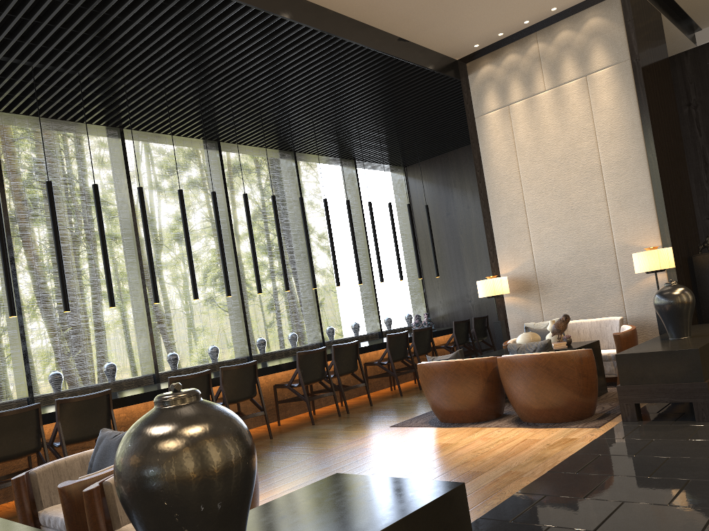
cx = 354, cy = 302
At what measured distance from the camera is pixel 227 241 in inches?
349

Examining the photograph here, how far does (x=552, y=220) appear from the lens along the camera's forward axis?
23.8 feet

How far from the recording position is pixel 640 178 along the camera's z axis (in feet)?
21.5

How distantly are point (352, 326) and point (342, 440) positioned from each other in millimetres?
5022

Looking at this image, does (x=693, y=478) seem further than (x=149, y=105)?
No

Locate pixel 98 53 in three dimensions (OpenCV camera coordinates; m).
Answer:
(-2.41, -2.34, 5.78)

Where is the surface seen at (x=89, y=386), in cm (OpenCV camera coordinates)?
(-308, 99, 712)

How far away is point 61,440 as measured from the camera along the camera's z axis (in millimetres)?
4864

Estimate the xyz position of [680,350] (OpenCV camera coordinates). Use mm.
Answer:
(2321, 346, 4367)

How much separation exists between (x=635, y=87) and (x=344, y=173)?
5.73 m

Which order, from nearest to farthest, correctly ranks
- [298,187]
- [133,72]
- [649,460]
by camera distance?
1. [649,460]
2. [133,72]
3. [298,187]

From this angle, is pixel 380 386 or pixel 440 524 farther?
pixel 380 386

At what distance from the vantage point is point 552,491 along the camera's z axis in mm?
3321

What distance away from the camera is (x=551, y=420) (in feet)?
16.4

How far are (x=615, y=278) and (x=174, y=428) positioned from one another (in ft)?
21.2

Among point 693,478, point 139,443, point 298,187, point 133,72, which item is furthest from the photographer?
point 298,187

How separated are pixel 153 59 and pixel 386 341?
4.28 metres

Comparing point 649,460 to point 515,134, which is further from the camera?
point 515,134

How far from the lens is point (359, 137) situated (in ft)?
32.1

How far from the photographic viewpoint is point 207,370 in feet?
19.4

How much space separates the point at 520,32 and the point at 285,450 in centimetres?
553

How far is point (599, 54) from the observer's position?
6.74 m

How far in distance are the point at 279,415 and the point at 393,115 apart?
4646 mm
